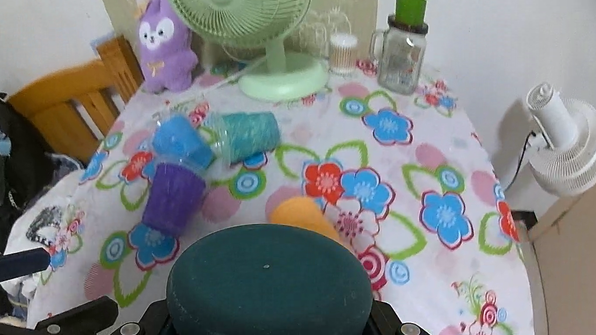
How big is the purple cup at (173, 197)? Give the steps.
True size ~ 8.6 cm
Opposite edges: (163, 233), (185, 162)
Apparent size = sqrt((185 - 163)**2 + (233 - 162)**2) = 74 px
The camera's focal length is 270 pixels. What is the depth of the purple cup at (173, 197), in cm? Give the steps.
Depth = focal length * true size / apparent size = 270 * 8.6 / 74 = 31.4 cm
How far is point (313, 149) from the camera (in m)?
0.374
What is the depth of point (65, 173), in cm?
78.5
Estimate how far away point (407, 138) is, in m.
0.367
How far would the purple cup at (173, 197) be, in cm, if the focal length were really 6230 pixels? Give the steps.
Depth = focal length * true size / apparent size = 6230 * 8.6 / 74 = 724.0 cm
